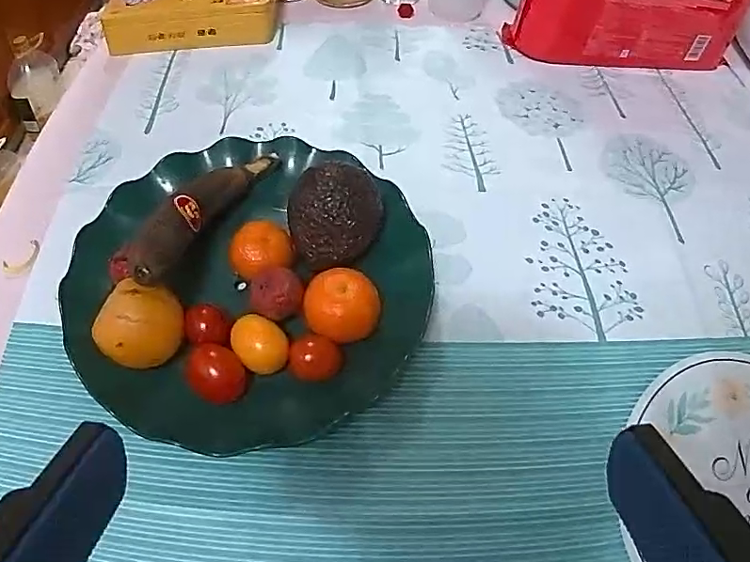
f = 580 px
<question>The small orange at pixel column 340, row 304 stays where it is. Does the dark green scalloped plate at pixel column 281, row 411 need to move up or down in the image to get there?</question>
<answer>up</answer>
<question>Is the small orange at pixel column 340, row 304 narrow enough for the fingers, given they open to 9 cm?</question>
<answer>yes</answer>
